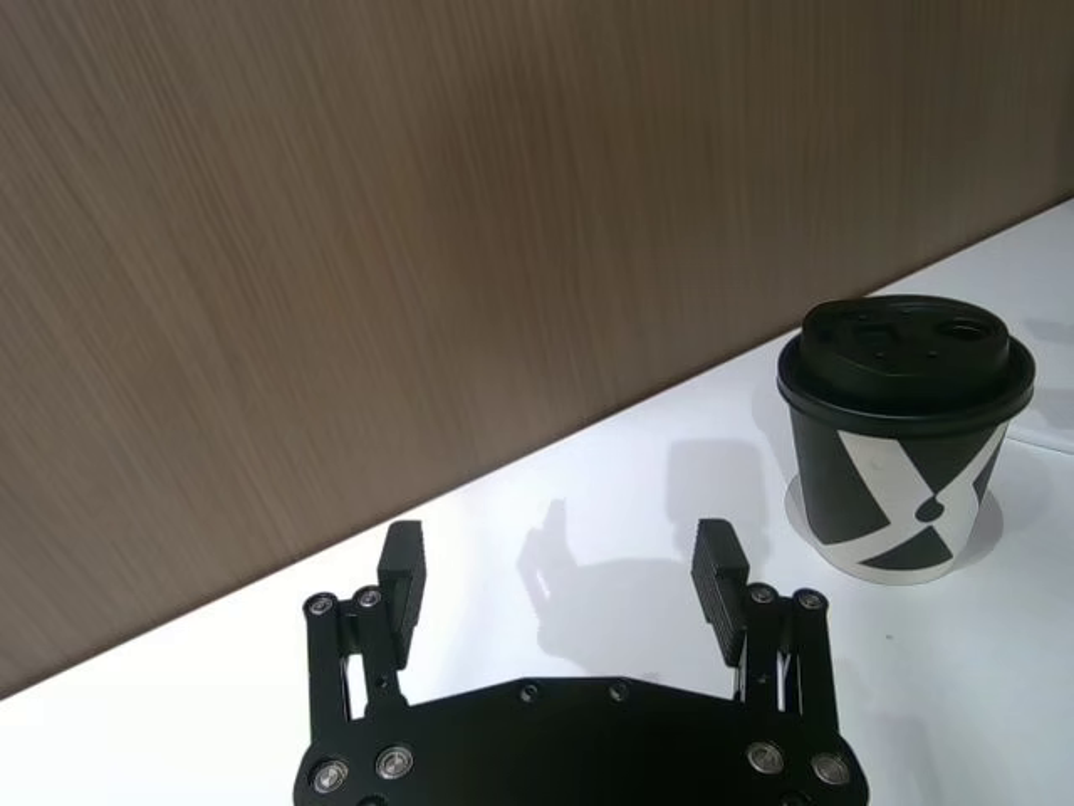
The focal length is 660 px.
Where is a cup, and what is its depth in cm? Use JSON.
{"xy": [903, 390], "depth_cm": 22.2}
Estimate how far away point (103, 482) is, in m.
0.321
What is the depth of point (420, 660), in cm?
27.0
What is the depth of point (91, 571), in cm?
33.5
